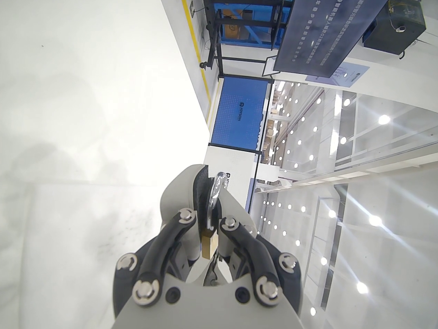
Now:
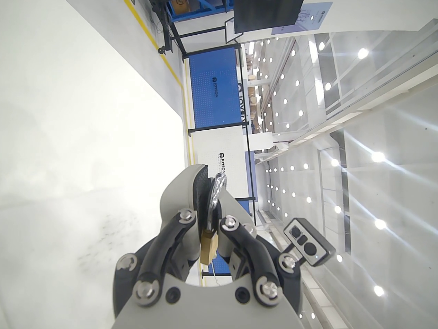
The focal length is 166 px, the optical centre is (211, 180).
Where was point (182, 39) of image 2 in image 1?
[223, 60]
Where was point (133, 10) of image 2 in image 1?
[189, 22]
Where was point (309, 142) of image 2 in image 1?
[312, 187]
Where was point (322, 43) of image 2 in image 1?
[348, 100]
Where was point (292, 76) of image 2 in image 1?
[312, 122]
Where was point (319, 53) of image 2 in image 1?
[342, 108]
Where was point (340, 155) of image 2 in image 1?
[339, 209]
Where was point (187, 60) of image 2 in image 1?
[222, 79]
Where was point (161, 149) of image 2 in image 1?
[189, 159]
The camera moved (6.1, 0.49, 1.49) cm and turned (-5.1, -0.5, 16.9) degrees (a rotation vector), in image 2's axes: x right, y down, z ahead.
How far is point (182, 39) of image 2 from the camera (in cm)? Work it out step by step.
Match in image 1: (223, 60)
Lens distortion: too large to triangulate
Depth ≈ 287.3 cm
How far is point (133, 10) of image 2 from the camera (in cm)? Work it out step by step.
Match in image 1: (189, 22)
Lens distortion: too large to triangulate
Depth ≈ 152.2 cm
